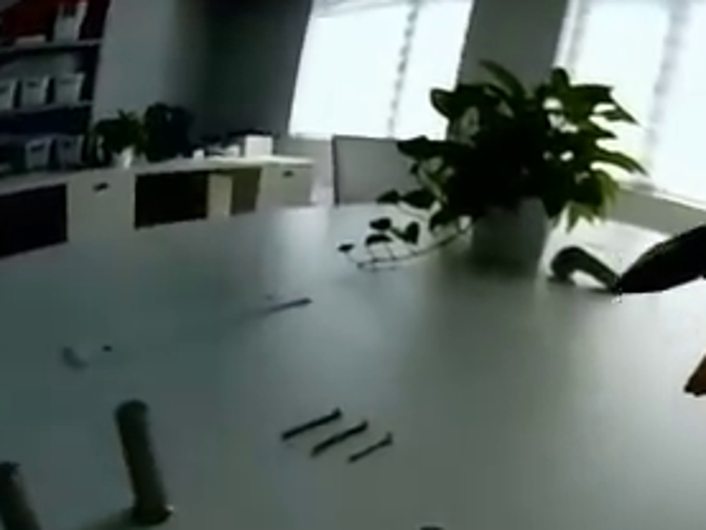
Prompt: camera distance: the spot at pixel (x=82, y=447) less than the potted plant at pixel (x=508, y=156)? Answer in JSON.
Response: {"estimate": true}

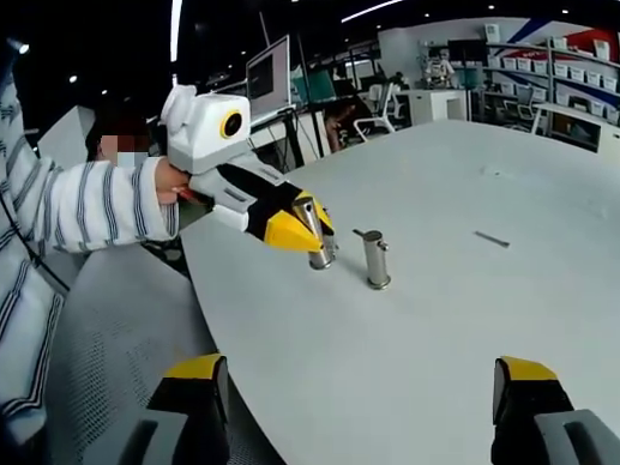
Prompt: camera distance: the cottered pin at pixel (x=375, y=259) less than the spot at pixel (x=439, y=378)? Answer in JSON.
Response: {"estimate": false}

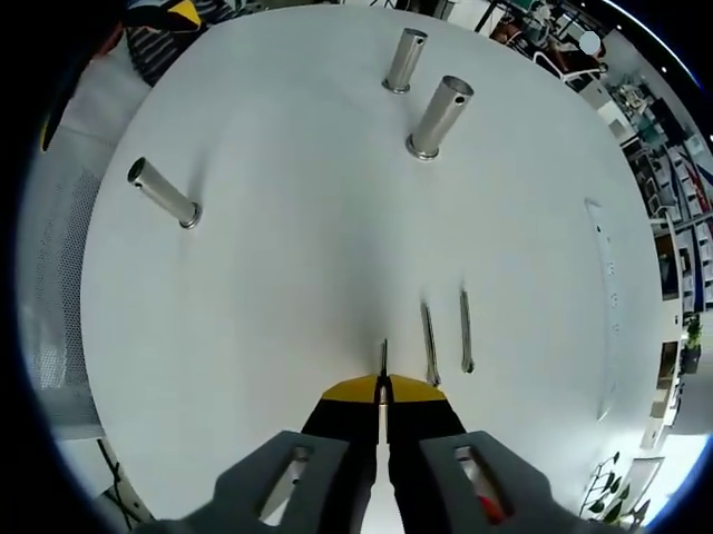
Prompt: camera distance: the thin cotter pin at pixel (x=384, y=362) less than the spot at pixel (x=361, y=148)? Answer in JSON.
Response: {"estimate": true}

